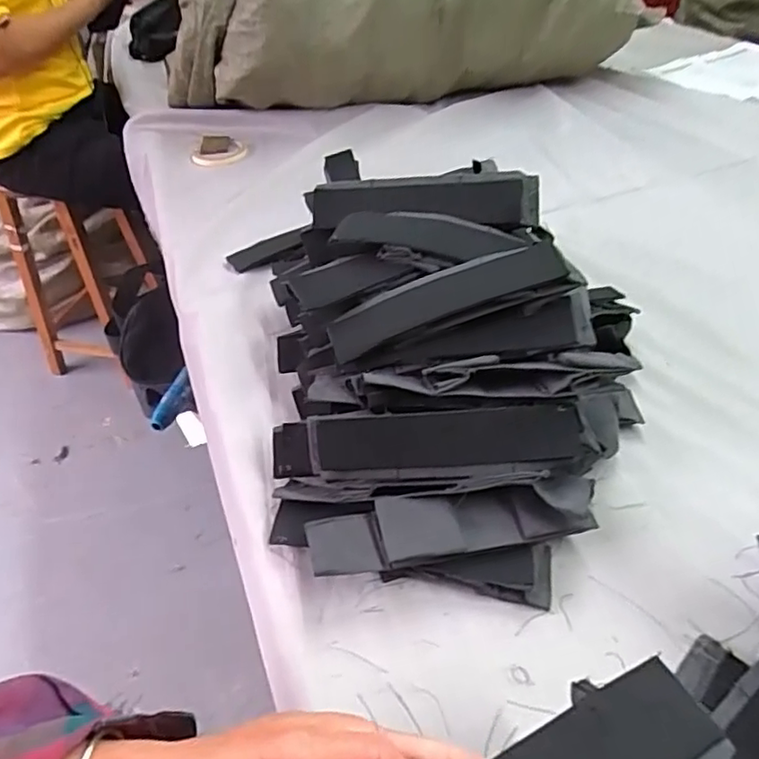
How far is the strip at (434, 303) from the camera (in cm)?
47.1
